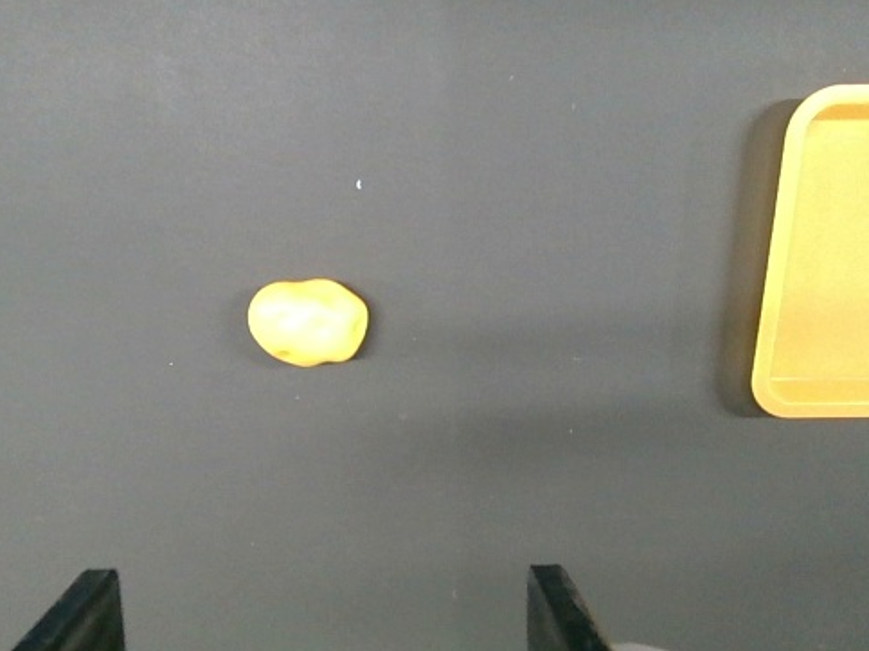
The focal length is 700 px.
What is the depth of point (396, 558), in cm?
64.3
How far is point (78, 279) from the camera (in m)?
0.578
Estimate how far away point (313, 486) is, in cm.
62.5
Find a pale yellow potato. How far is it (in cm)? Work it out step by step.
Position in the image: (312, 322)
Opposite edges: (249, 322), (367, 322)
Span in pixels = 367 − 249 = 118 px
Actual span ≈ 9.2 cm
Distance from the camera = focal length × actual span / span in pixels = 700 × 9.2 / 118 = 54.6 cm
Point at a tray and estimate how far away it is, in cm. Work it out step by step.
Position in the image: (851, 304)
Opposite edges: (846, 85), (846, 416)
Span in pixels = 416 − 85 = 331 px
Actual span ≈ 26.5 cm
Distance from the camera = focal length × actual span / span in pixels = 700 × 26.5 / 331 = 56.0 cm
